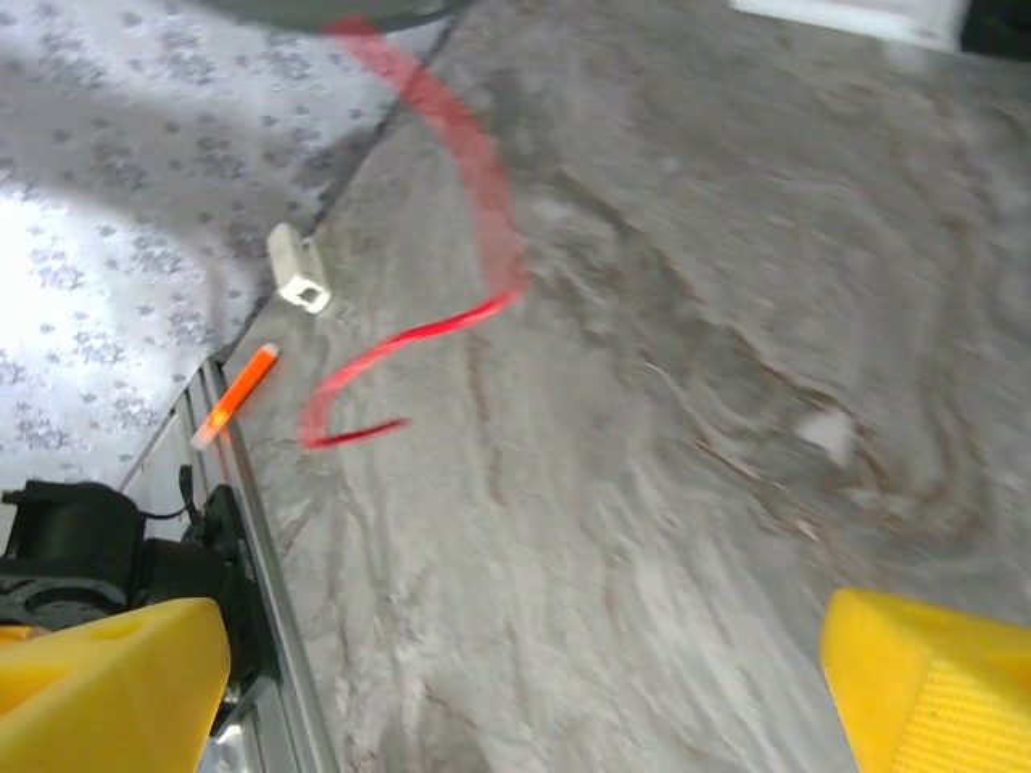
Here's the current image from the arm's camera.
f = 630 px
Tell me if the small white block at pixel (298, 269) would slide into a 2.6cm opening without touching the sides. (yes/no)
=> No.
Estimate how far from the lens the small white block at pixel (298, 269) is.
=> 539mm.
